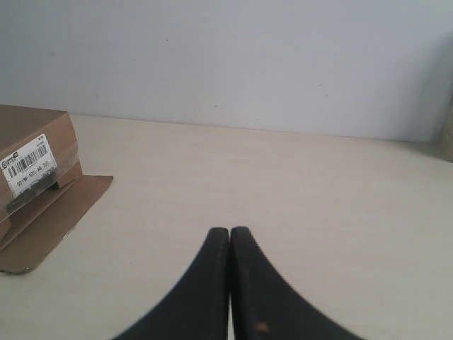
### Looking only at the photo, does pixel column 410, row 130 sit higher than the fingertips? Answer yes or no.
yes

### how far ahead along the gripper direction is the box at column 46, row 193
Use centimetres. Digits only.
32.1

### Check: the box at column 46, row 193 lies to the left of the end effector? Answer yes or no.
yes

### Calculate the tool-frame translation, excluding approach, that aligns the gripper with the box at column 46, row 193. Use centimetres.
23.4 left and 13.5 down

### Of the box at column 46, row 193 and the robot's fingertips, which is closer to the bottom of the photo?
the robot's fingertips

